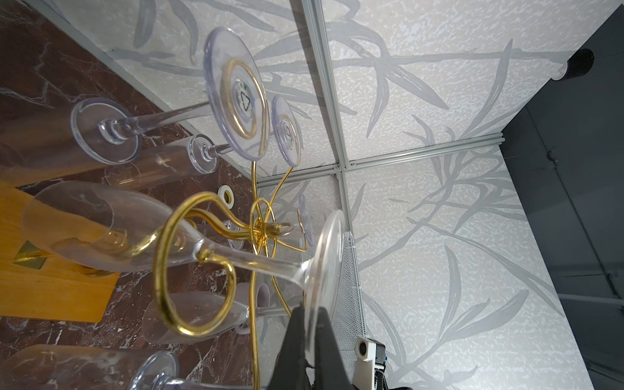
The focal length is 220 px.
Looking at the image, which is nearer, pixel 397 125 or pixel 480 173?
pixel 397 125

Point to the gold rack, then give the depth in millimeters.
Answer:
[267, 231], 192 millimeters

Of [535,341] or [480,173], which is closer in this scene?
[535,341]

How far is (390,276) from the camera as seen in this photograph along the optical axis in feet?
2.504

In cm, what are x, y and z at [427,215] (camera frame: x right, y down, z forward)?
(41.8, 6.9, 79.3)

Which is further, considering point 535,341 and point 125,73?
point 535,341

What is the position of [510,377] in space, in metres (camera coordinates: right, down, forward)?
(0.558, 0.479, 0.617)

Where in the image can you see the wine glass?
(94, 229)

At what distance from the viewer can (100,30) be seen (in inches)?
14.82

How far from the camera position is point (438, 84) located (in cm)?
56.4

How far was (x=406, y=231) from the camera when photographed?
79.3 cm

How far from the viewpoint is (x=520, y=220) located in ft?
2.361

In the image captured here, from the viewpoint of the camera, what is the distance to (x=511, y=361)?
0.626 m

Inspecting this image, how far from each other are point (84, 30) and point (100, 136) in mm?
409

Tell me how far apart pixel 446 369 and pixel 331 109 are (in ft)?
2.562

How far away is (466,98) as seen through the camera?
61.6 centimetres

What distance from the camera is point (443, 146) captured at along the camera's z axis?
82.7 cm

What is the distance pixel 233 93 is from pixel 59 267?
1.154 feet

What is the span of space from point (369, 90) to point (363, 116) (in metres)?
0.096
